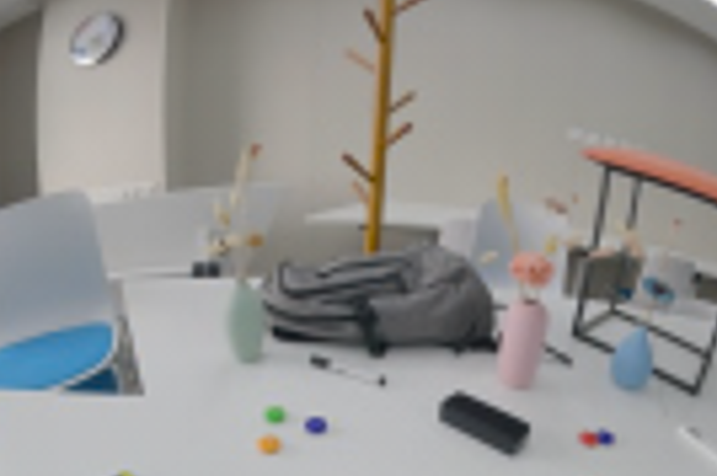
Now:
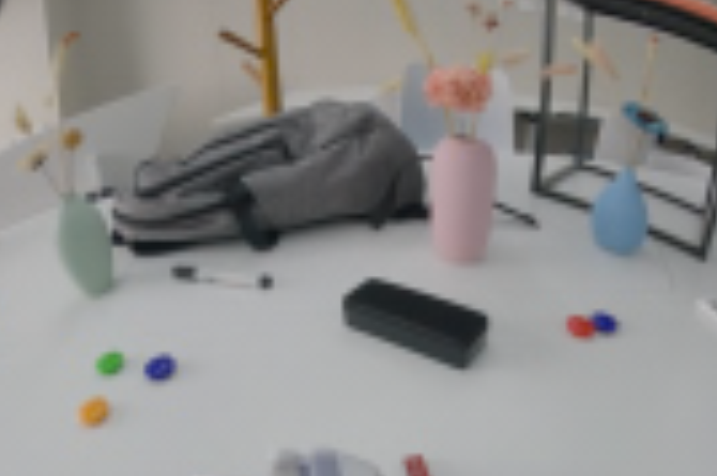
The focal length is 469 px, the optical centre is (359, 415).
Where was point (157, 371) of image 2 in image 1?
[314, 427]
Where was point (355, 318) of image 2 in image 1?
[446, 416]
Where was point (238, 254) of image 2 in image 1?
[358, 354]
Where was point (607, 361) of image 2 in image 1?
[604, 462]
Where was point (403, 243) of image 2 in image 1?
[477, 367]
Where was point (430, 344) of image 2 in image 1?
[492, 438]
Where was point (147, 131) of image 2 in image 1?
[258, 219]
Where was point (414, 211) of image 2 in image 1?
[485, 343]
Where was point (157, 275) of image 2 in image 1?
[298, 358]
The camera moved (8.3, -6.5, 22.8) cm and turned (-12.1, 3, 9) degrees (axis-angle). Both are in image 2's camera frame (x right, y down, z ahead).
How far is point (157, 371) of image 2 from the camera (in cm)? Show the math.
Match in image 1: (314, 427)
Lens distortion: too large to triangulate
Depth ≈ 39.7 cm
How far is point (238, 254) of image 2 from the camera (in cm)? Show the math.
Match in image 1: (358, 354)
Lens distortion: too large to triangulate
Depth ≈ 58.5 cm
